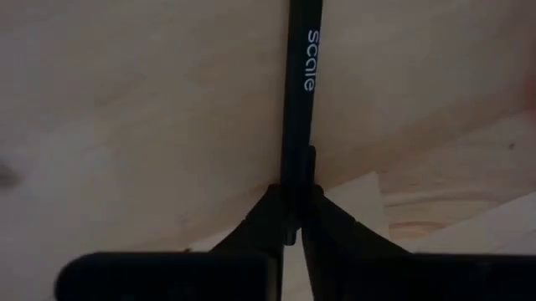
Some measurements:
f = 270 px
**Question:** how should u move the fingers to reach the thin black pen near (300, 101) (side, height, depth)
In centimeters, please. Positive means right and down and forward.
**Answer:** 0.0, -4.1, -0.6

